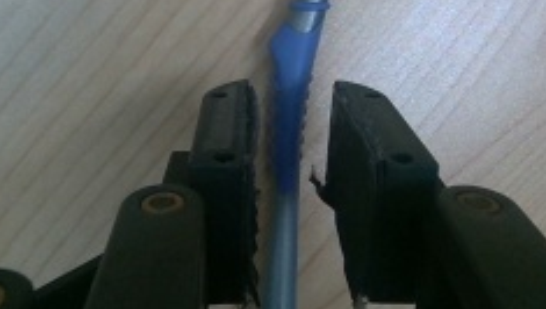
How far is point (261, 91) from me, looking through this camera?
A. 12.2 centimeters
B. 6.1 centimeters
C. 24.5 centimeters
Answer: A
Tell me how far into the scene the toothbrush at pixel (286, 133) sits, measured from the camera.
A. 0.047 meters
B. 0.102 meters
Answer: B
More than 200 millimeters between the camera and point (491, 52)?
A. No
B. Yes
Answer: A
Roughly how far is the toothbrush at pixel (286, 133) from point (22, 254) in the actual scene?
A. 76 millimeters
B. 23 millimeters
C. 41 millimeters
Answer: A
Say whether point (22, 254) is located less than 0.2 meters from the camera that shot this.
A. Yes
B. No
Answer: A
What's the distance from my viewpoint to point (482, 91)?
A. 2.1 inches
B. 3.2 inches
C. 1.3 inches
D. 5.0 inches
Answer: D
